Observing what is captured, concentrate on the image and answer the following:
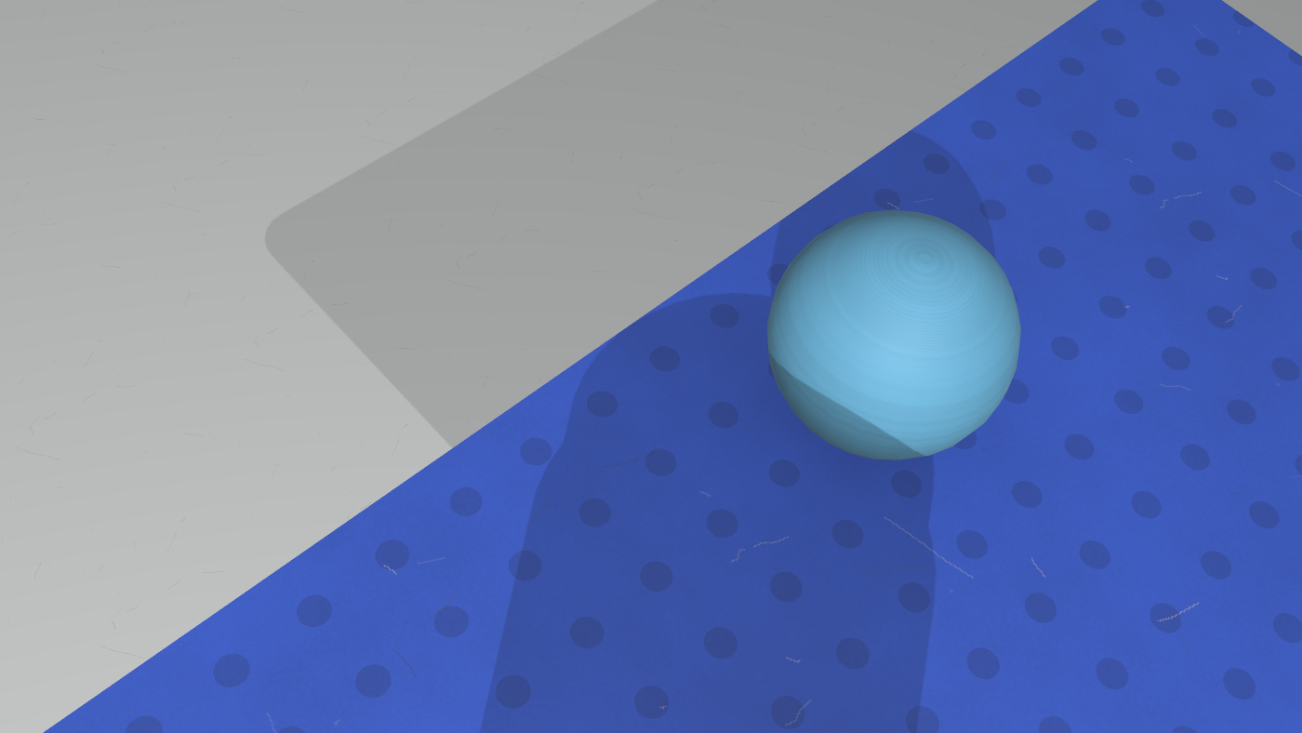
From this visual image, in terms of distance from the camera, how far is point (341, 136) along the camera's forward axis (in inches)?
50.38

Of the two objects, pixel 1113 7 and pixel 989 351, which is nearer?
pixel 989 351

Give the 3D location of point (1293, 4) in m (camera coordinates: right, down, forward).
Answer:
(0.665, -0.375, 1.516)

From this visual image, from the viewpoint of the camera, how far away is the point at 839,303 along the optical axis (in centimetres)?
31.0

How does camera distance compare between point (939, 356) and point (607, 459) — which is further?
point (607, 459)

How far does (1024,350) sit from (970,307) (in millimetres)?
69

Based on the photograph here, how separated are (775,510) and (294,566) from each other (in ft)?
0.355

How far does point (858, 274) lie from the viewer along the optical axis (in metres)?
0.310

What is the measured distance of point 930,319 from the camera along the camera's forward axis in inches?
12.01

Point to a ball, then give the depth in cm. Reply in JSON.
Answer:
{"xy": [894, 335], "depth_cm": 30.5}

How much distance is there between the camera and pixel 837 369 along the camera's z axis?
1.019 feet

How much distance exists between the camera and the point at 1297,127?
426mm

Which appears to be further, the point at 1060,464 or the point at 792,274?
the point at 1060,464

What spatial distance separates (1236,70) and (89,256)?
97.4 centimetres

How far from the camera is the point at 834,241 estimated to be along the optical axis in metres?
0.320

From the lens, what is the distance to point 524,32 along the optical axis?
4.507ft

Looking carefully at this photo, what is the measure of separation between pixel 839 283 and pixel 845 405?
1.03 inches

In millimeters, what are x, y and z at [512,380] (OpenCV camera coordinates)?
(-109, 11, 1160)
